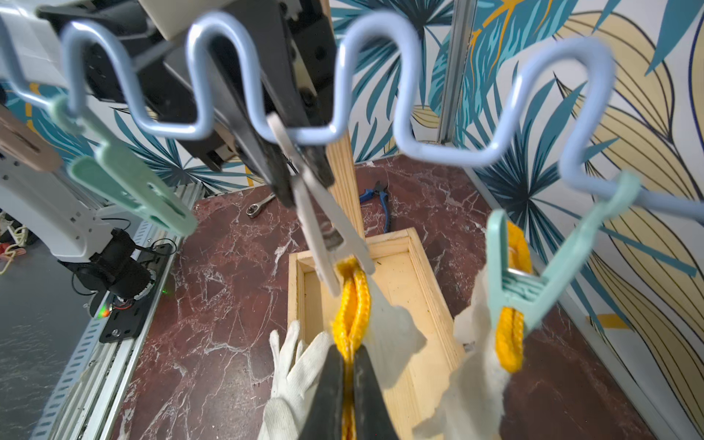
I want to know how far point <505, 329> is from the camera. Report lengths in cm.
9.7 cm
i need the depth for point <546, 283>
Report lengths in cm.
9.0 cm
How much distance separates the camera from point <526, 77>? Report lengths in cm.
6.3 cm
What's the camera's distance to point <124, 191>? Report lengths in cm.
11.9 cm
Tell me whether point <283, 128> is closer to the camera than point <432, 125>. Return a boolean.
true
Along the viewing direction, how far away is point <524, 413>? Report lengths in cm.
31.5 cm
